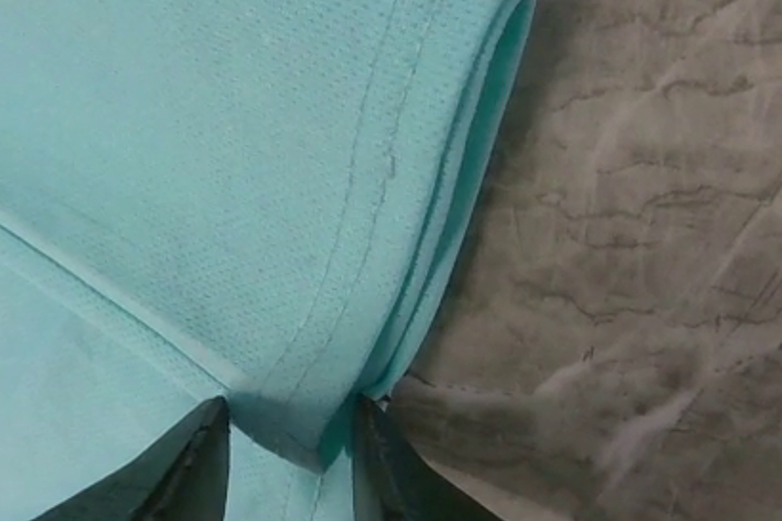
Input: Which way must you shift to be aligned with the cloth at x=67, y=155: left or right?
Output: Left
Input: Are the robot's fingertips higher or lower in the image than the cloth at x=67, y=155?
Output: Lower
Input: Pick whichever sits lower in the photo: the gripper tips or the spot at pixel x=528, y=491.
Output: The spot at pixel x=528, y=491
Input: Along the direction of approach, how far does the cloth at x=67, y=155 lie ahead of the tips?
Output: Approx. 2 inches
